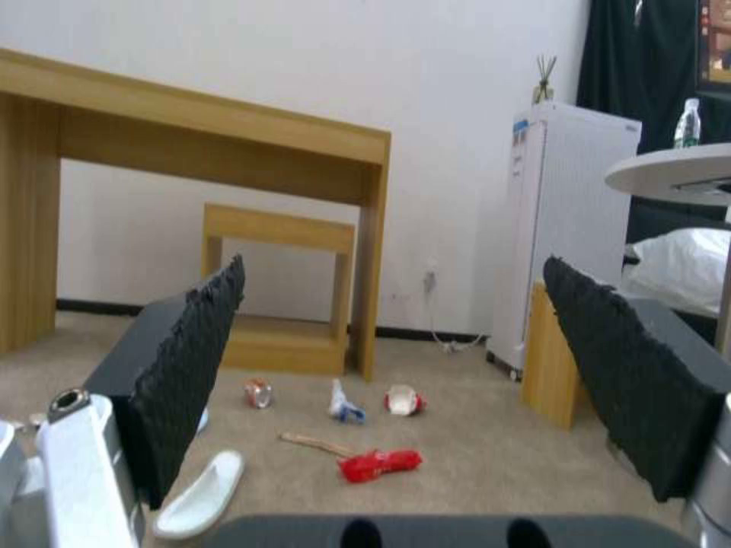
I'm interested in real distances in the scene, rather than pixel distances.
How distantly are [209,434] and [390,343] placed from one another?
1.211 m

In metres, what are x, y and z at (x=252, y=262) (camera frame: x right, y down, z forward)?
(-0.618, -0.047, 1.989)

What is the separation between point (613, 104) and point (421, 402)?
7.061ft

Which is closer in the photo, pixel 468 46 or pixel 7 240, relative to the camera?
pixel 7 240

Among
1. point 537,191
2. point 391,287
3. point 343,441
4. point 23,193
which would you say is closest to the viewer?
point 343,441

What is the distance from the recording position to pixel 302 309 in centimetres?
205.7

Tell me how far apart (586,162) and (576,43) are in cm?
103.6

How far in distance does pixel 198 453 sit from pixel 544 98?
74.19 inches

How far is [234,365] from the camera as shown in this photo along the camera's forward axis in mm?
1425

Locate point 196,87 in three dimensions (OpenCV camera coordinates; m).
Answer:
(-0.882, -0.729, 1.894)

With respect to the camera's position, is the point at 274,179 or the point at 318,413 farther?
the point at 274,179

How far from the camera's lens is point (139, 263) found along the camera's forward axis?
1870mm

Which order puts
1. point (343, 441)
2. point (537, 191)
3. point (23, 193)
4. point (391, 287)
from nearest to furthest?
point (343, 441)
point (23, 193)
point (537, 191)
point (391, 287)

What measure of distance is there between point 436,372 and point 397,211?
78.0cm

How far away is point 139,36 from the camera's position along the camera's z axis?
182.0 centimetres

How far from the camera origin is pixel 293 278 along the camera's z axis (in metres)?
2.039

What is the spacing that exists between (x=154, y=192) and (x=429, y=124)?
60.63 inches

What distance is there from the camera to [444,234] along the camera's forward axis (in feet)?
7.346

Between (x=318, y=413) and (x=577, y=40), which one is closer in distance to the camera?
(x=318, y=413)

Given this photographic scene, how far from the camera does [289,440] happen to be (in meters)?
1.026

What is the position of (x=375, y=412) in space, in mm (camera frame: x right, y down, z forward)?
(32, 363, 1273)

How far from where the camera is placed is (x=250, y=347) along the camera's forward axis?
143.5 cm

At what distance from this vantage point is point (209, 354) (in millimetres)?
89
